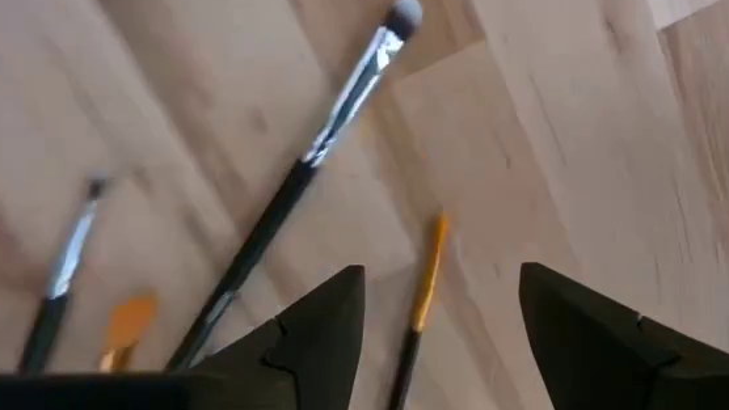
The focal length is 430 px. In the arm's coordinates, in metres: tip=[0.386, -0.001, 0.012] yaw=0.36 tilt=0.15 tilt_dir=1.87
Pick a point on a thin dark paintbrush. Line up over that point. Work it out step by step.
Thin dark paintbrush: pixel (429, 283)
Spot straight below the gripper: (443, 250)
Gap right in the image: about -0.004 m
Gap up in the image: about -0.010 m
Image right, in the arm's axes = (cos(yaw), sin(yaw)) = (cos(0.36), sin(0.36)) = (0.936, 0.352)
Image up, in the arm's axes = (-sin(yaw), cos(yaw)) = (-0.352, 0.936)
Move = gap right * image right + gap up * image up = -0.004 * (0.936, 0.352) + (-0.010) * (-0.352, 0.936) = (0.000, -0.011) m
New position = tip + move = (0.386, -0.001) + (0.000, -0.011) = (0.386, -0.012) m
Distance to move = sqrt(0.000^2 + (-0.011)^2) = 0.011 m
Lined up before the move (within 0.02 m)? 0.011 < 0.02, so yes
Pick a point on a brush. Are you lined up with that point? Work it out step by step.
Brush: pixel (403, 21)
Spot straight below the gripper: (443, 250)
Gap right in the image: about -0.013 m
Gap up in the image: about 0.066 m
Image right, in the arm's axes = (cos(yaw), sin(yaw)) = (cos(0.36), sin(0.36)) = (0.936, 0.352)
Image up, in the arm's axes = (-sin(yaw), cos(yaw)) = (-0.352, 0.936)
Move = gap right * image right + gap up * image up = -0.013 * (0.936, 0.352) + 0.066 * (-0.352, 0.936) = (-0.035, 0.057) m
New position = tip + move = (0.386, -0.001) + (-0.035, 0.057) = (0.351, 0.056) m
Distance to move = sqrt((-0.035)^2 + 0.057^2) = 0.067 m
Lined up (within 0.02 m)? 0.067 >= 0.02, so no
